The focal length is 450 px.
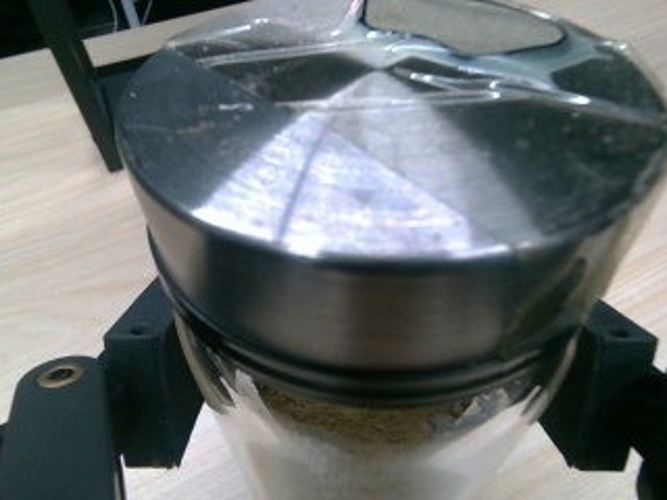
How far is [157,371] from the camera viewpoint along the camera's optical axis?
7.2 cm

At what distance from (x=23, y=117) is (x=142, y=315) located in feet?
1.149

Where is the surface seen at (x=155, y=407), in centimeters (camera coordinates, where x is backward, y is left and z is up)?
(-7.4, 3.0, -2.6)

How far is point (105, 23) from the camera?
6.856 feet

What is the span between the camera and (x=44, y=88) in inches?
14.66

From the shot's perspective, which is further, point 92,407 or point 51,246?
point 51,246

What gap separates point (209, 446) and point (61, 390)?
0.111 meters

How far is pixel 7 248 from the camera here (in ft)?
0.776

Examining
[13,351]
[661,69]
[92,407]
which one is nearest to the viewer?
[92,407]

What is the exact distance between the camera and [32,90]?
0.369 meters

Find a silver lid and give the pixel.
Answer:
[397,198]

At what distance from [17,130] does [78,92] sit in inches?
4.47

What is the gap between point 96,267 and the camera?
22.8cm

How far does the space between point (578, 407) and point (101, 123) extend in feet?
0.922

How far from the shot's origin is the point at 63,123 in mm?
328

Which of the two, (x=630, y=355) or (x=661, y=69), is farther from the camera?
(x=661, y=69)

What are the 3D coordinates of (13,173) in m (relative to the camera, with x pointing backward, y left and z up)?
(-0.285, 0.208, 0.049)

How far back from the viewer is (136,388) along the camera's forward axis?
73 millimetres
